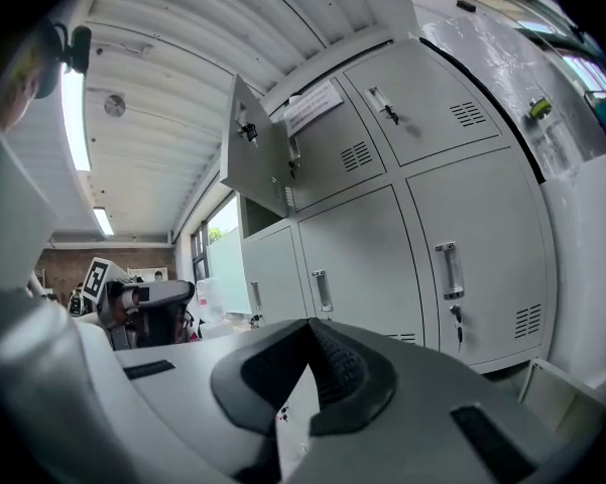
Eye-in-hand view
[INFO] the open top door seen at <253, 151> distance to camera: 328 millimeters
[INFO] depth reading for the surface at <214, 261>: 2634 millimeters
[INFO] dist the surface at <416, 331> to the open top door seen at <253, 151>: 542 millimeters
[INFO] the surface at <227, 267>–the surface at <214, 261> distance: 564 millimeters
